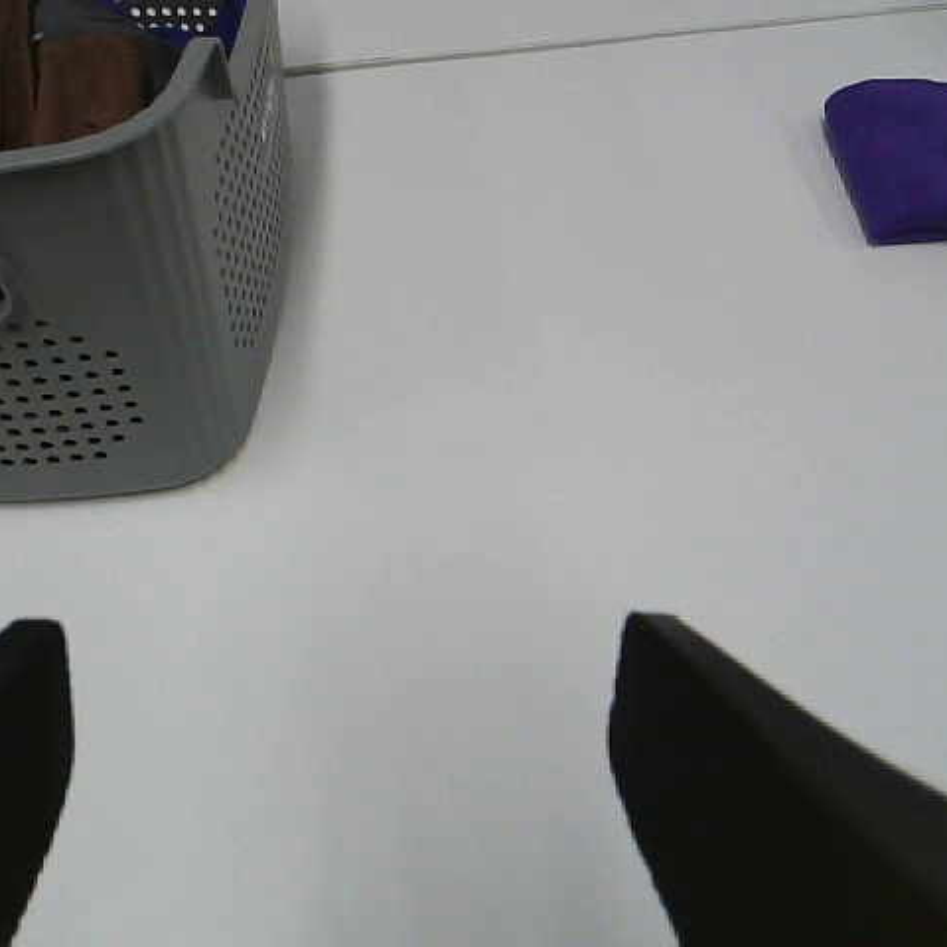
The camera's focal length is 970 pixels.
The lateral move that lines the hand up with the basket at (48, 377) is 11 centimeters to the left.
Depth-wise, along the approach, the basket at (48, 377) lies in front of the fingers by 27 centimeters.
